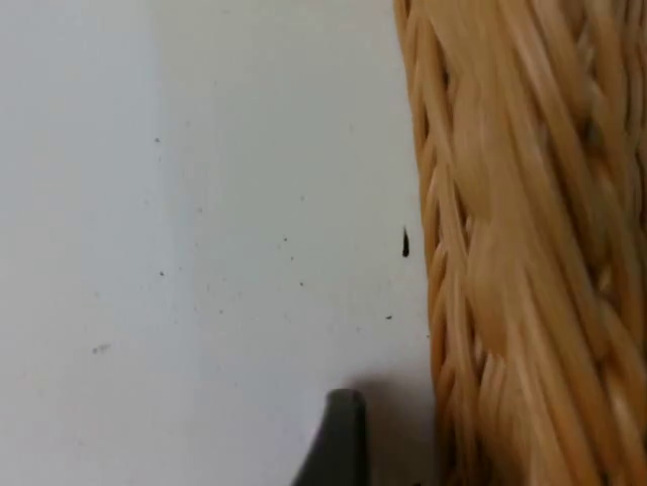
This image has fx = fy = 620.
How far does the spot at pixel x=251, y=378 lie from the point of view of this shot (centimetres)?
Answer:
~11.9 cm
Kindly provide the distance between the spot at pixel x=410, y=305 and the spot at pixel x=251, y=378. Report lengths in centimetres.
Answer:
~3.8 cm
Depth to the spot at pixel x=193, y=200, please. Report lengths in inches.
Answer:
~4.6 in
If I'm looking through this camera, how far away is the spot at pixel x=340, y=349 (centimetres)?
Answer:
~12.7 cm
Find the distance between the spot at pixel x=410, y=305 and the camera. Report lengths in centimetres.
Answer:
~13.3 cm
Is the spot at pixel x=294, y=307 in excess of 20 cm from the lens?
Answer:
nope
